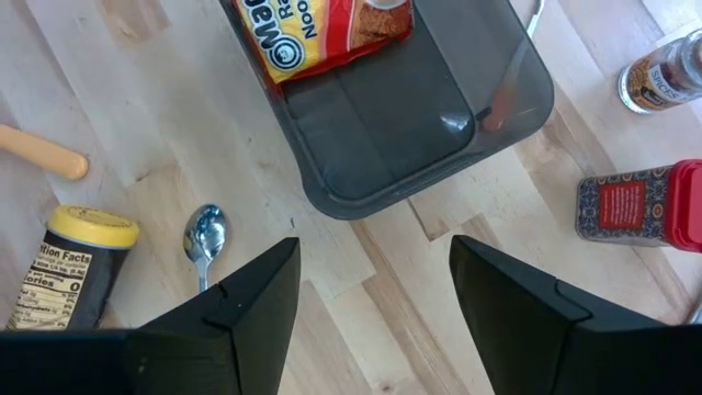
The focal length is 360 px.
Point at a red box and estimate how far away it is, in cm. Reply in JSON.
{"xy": [642, 206], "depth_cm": 20.1}
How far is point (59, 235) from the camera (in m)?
0.21
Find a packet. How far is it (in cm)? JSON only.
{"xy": [329, 27], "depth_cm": 22.2}
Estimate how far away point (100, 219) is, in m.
0.23
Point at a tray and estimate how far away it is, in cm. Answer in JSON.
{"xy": [439, 121], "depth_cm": 26.1}
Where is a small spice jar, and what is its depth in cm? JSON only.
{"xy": [658, 71], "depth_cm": 23.1}
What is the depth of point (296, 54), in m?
0.23
